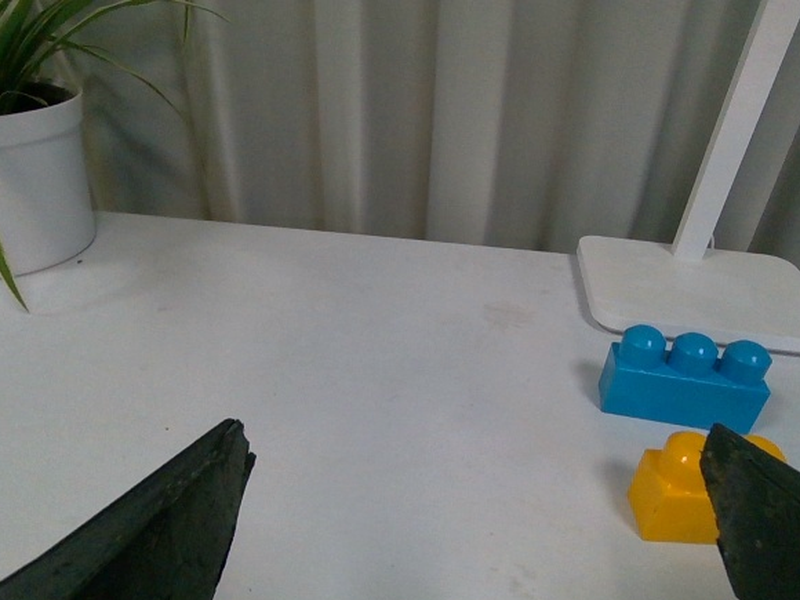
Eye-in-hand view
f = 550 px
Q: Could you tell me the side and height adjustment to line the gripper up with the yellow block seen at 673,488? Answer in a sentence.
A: Go 12.0 cm to the right and 13.8 cm down.
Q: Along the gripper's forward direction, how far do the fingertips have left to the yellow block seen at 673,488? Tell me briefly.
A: 12.3 cm or so.
